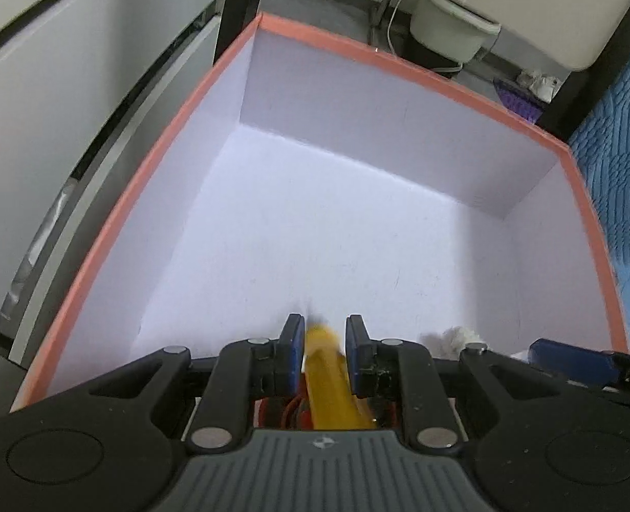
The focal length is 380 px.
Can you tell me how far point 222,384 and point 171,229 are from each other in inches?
7.37

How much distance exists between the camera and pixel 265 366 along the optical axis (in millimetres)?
100

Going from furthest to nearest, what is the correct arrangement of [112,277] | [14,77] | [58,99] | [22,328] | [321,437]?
[22,328] → [58,99] → [14,77] → [112,277] → [321,437]

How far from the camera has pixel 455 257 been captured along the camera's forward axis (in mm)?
343

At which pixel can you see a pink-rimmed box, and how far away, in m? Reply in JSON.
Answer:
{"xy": [157, 159], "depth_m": 0.172}

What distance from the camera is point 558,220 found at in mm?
294

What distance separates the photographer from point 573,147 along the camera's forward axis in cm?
30.8

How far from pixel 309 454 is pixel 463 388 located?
0.049 m

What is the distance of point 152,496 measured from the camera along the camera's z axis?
4.6 centimetres

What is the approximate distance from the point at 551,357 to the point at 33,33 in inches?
16.72

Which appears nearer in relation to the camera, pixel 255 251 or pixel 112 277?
pixel 112 277

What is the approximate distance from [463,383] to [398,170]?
11.88 inches

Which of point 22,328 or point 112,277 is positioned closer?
point 112,277

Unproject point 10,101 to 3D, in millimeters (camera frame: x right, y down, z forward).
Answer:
(-242, -117, 213)

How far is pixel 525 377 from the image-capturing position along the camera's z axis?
79 millimetres

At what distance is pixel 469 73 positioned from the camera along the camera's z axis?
4.848ft

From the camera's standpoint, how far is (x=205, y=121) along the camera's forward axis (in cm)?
23.4

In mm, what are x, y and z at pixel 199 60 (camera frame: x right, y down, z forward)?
(-208, -345, 601)
